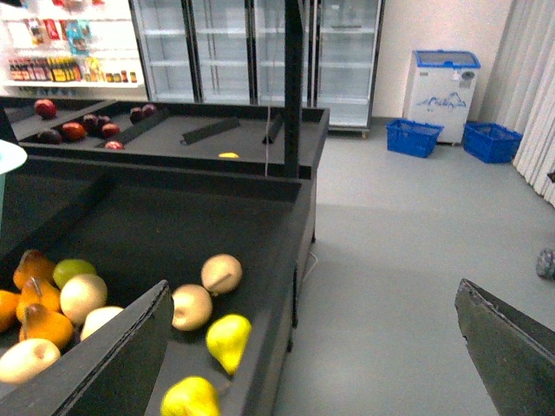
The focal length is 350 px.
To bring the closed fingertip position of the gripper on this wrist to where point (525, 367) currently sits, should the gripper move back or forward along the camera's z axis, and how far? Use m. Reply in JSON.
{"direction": "back", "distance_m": 0.025}

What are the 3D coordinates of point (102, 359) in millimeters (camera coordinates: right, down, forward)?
(-36, 31, 71)

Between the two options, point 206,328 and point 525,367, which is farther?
point 206,328

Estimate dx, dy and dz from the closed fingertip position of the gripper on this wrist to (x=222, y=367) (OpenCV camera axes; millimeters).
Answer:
(-96, 225, 448)

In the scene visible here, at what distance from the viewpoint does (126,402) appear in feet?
0.258

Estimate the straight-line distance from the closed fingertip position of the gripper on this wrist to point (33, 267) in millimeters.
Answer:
767

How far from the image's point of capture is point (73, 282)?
0.630 m

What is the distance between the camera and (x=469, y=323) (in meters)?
0.093

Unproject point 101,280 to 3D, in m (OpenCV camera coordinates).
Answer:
(-0.344, 0.133, 0.668)

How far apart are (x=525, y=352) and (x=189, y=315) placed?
0.582 meters

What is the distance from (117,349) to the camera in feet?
0.245

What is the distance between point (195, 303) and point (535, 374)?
0.586 metres

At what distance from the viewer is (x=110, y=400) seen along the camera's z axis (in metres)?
0.073

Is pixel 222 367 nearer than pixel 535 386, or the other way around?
pixel 535 386

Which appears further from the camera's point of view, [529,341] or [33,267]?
[33,267]

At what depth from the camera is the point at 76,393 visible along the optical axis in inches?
2.55

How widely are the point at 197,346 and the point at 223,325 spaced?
7.6 centimetres

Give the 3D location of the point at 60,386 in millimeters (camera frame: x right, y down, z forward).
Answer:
(-38, 31, 60)

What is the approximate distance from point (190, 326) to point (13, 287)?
424 mm

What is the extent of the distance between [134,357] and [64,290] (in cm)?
65.4

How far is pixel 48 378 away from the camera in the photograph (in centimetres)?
6.1

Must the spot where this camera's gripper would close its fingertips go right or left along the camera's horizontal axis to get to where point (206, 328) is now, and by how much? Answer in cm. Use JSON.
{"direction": "left", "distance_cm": 13.5}

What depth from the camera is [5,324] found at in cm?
59.2

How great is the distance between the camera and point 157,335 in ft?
0.300

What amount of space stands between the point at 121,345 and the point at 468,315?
8.9 cm
